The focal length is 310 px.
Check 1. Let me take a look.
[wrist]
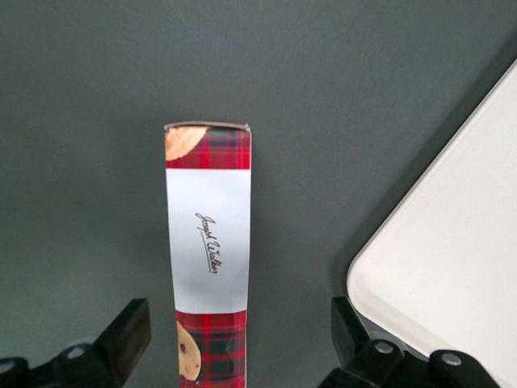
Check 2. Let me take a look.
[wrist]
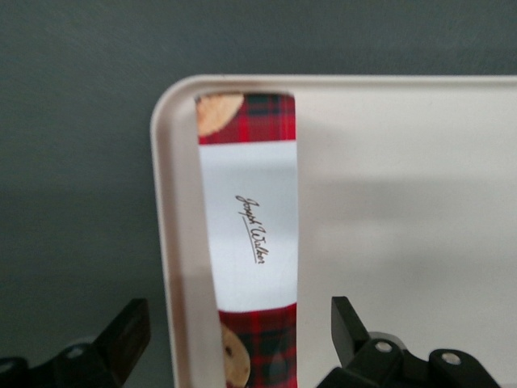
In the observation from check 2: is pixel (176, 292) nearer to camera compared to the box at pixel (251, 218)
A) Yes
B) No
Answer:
B)
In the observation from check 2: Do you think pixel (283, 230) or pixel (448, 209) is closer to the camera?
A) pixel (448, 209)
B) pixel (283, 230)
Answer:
B)
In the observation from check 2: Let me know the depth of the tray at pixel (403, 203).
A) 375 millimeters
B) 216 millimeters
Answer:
B)
